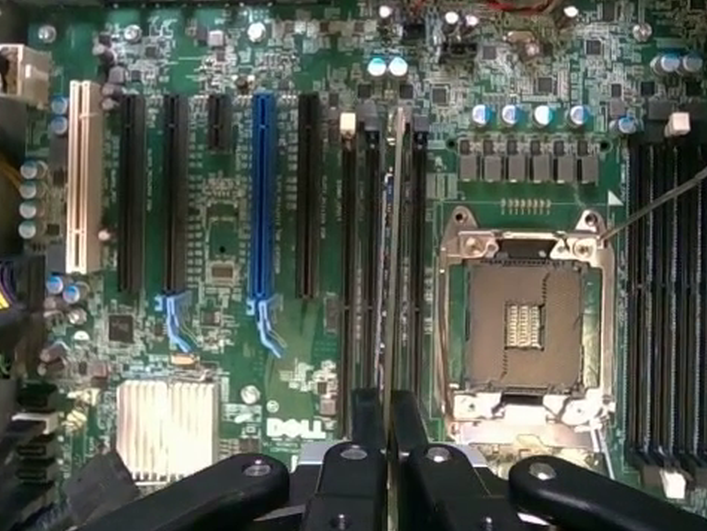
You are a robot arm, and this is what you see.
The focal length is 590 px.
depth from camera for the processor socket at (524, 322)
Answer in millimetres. Its depth is about 258 millimetres.
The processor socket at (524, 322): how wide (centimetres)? The processor socket at (524, 322): about 7.7 centimetres.
